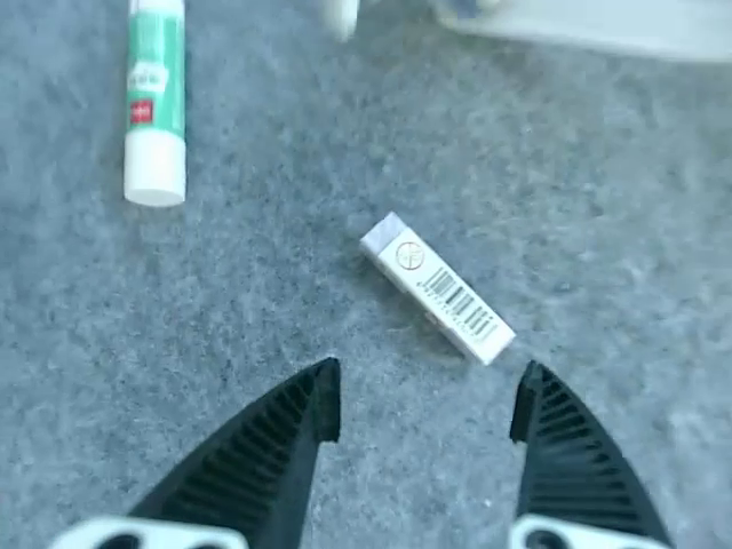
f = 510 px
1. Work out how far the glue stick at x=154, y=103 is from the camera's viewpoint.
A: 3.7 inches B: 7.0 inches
B
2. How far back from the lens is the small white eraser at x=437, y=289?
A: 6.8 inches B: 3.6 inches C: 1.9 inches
A
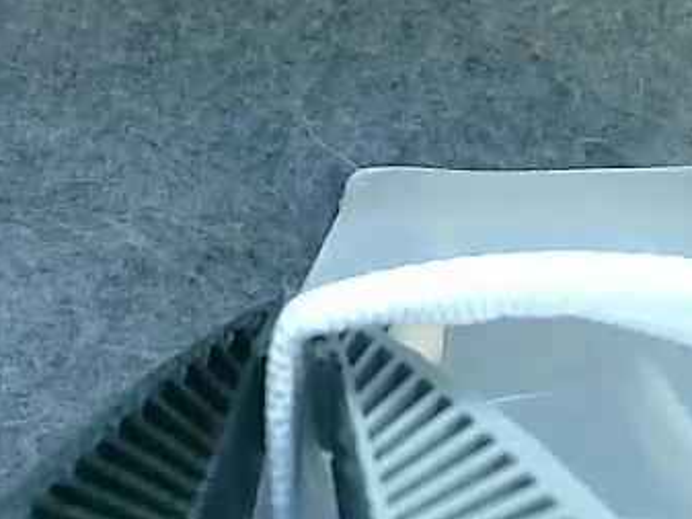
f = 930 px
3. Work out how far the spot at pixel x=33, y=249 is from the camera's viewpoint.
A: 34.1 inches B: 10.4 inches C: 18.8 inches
B
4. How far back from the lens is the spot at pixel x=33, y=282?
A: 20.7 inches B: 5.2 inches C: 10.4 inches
C
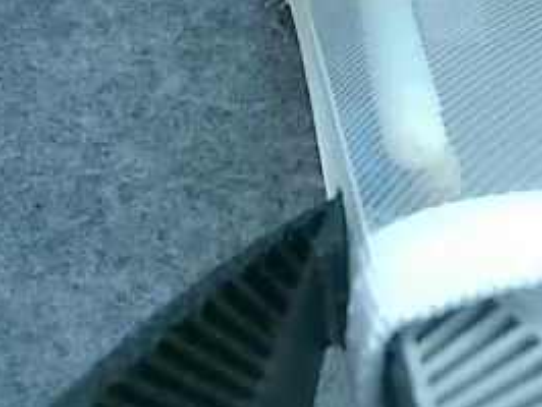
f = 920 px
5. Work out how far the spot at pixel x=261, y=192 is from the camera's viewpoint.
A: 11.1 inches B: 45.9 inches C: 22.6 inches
A
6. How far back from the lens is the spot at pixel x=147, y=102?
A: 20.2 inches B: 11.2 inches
B
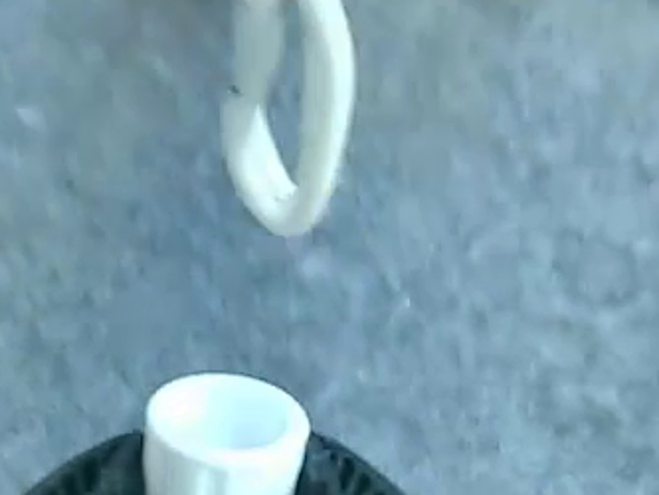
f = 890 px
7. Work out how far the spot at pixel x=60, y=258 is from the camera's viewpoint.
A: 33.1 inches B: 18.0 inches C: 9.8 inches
C
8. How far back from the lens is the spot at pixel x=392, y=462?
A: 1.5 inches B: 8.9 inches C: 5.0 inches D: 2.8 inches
B
